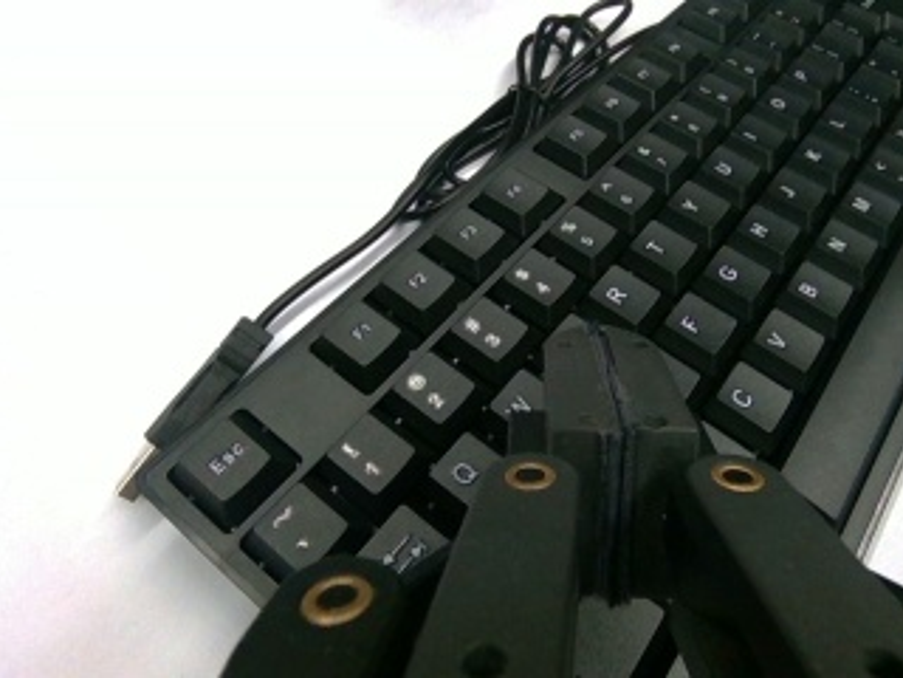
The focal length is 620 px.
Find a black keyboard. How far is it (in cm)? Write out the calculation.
Position in the image: (746, 207)
Edges: (525, 138), (866, 530)
Apparent span = √((866 - 525)² + (530 - 138)²) = 520 px
Physical span ≈ 13.4 cm
Depth = focal length × physical span / apparent span = 620 × 13.4 / 520 = 16.0 cm
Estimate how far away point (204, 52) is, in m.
0.230
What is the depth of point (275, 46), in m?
0.234
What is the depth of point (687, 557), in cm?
6.9
